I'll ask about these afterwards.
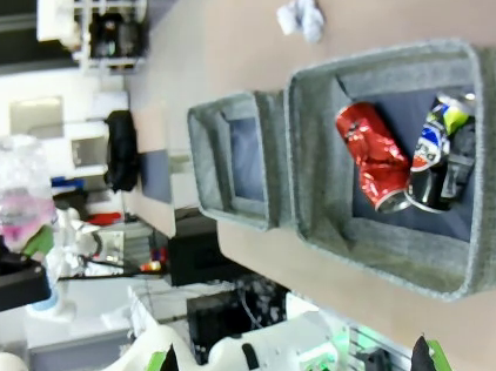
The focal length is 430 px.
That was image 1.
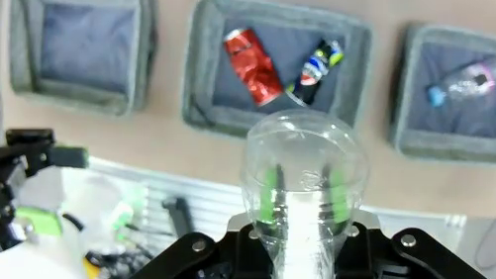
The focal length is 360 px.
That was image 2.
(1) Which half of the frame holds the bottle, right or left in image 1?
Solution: left
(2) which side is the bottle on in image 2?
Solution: right
